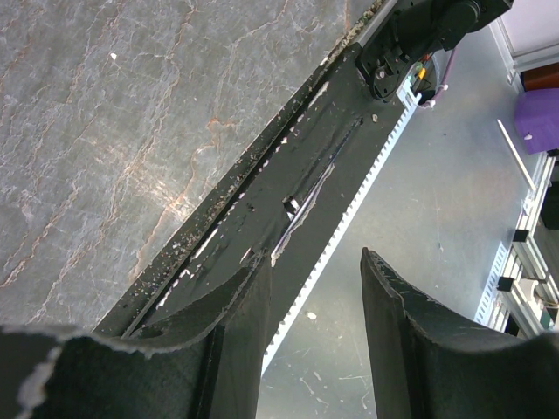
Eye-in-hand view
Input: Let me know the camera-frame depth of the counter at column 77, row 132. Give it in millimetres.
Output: Around 284 mm.
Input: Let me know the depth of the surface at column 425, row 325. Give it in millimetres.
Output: Around 74 mm.
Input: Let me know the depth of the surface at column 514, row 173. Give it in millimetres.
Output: Around 700 mm.
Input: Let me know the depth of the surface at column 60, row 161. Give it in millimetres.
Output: Around 278 mm.
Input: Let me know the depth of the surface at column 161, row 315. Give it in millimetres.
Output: Around 315 mm.
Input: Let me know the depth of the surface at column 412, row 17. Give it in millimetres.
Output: Around 446 mm.
